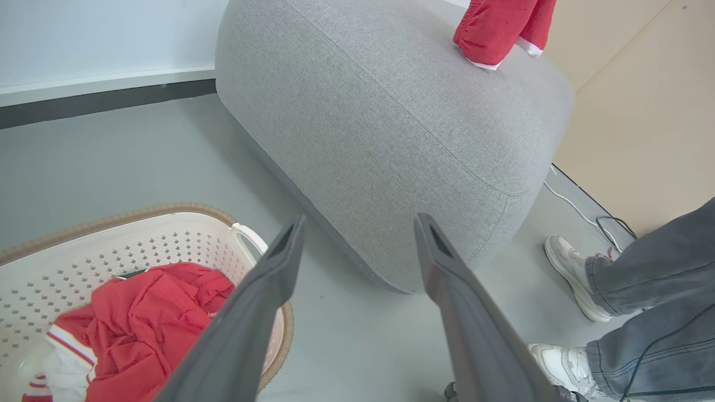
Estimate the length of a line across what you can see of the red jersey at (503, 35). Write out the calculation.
Physical size ≈ 14.1 cm
Endpoints: (454, 35), (548, 35)
Size in the image = 548 − 454 = 94 px
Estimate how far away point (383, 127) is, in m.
0.326
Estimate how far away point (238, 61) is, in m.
0.408
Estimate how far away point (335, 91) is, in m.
0.340
